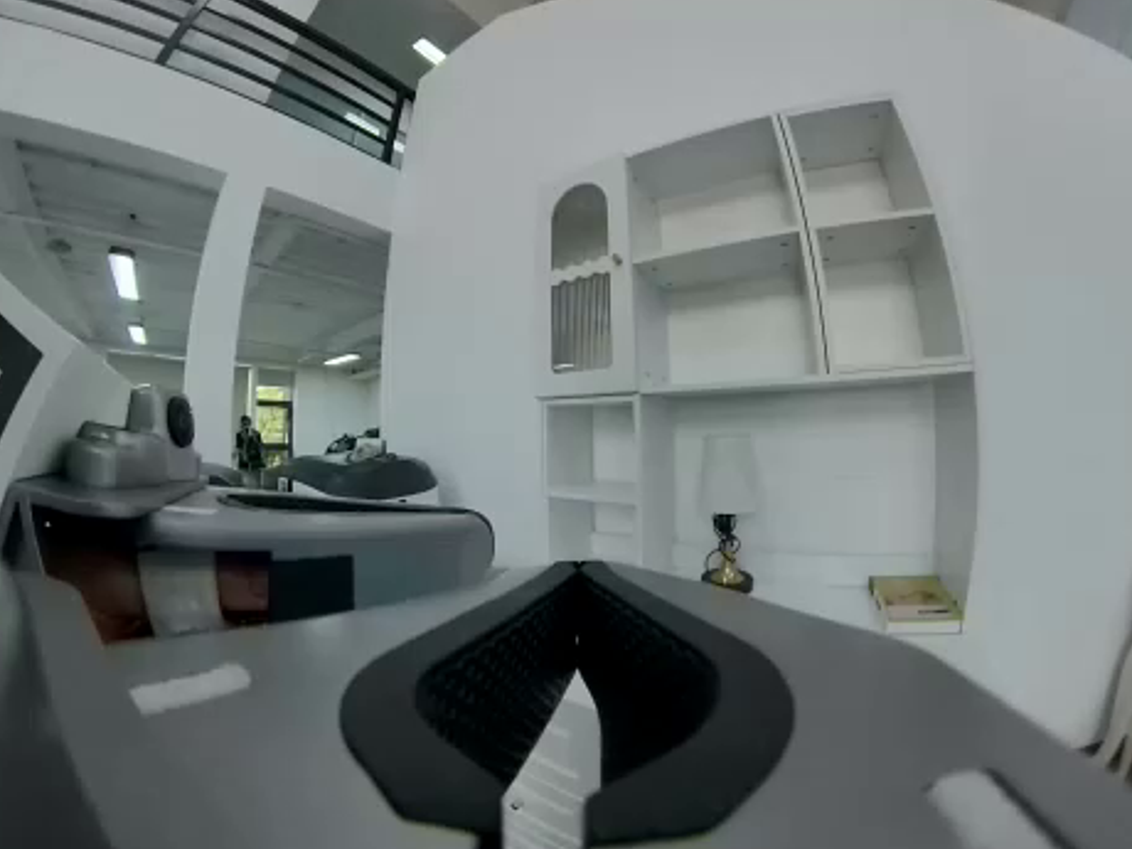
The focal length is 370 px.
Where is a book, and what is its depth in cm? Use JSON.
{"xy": [906, 601], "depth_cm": 56.9}
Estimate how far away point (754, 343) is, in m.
0.938
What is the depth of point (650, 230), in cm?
101.0
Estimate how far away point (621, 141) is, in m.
1.186
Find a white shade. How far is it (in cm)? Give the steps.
Position in the image: (727, 488)
Edges: (728, 436), (728, 513)
Span in pixels = 513 - 436 = 77 px
Real span ~ 17.3 cm
Depth = focal length * real span / span in pixels = 370 * 17.3 / 77 = 83.1 cm
